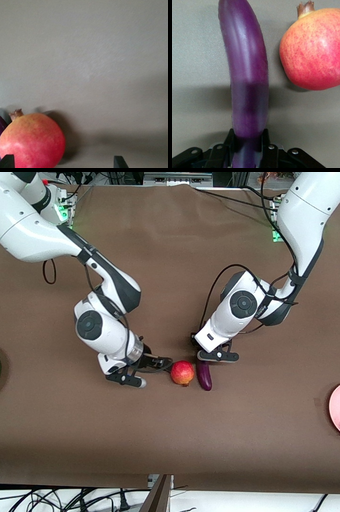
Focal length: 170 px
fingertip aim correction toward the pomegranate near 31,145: Left: 3.7 centimetres, up: 0.7 centimetres
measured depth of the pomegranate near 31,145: 18.1 centimetres
